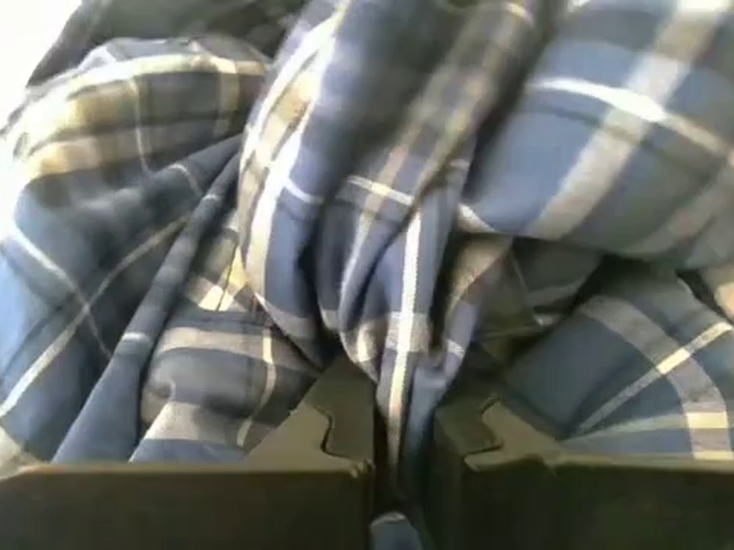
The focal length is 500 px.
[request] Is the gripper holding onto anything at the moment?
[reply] Yes, a fold of plaid fabric is bunched between its jaws.
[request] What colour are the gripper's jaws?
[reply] They are a dark, blackish colour.
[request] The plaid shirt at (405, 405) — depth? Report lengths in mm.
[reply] 78
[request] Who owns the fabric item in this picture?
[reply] Can't tell from the photo.
